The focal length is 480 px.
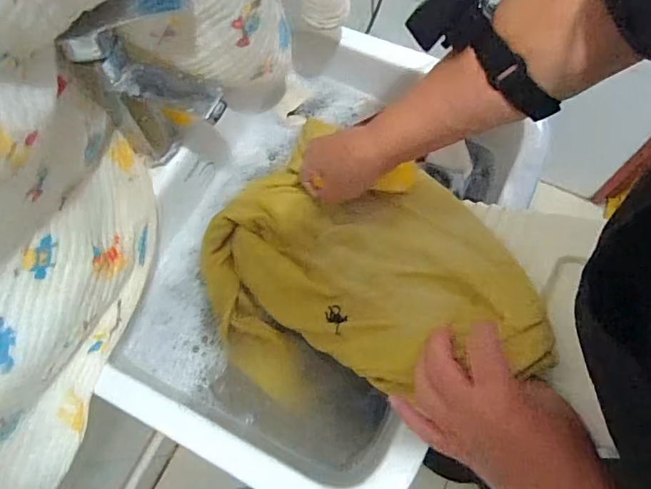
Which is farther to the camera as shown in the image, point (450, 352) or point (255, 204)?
point (255, 204)

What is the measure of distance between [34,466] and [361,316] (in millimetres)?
344

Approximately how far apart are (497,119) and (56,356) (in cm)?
43.6

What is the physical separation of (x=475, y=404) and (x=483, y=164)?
0.352 m

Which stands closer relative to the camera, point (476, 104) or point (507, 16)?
point (507, 16)

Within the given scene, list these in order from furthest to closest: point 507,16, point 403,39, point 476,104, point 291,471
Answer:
point 403,39 → point 291,471 → point 476,104 → point 507,16

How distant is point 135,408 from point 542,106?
17.38 inches

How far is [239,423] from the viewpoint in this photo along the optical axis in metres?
0.520

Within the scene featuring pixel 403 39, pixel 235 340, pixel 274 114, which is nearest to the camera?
pixel 235 340

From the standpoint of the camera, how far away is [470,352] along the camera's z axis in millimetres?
358

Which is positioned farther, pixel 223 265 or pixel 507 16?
pixel 223 265

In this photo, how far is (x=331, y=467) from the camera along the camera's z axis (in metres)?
0.492

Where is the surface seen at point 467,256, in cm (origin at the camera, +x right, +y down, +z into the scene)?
(12.8, 1.1, 43.5)

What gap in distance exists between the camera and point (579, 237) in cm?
41.5

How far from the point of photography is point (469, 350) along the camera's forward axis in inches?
14.17

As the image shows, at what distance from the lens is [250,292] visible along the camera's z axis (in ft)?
1.846

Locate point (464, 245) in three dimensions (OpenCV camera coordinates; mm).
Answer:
(129, 1, 445)

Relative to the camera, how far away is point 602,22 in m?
0.315

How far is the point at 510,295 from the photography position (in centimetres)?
37.0

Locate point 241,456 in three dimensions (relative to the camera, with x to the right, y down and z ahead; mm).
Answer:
(-76, 191, 433)

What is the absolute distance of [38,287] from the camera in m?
0.420

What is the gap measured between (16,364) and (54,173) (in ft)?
0.555

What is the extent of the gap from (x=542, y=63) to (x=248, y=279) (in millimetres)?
372
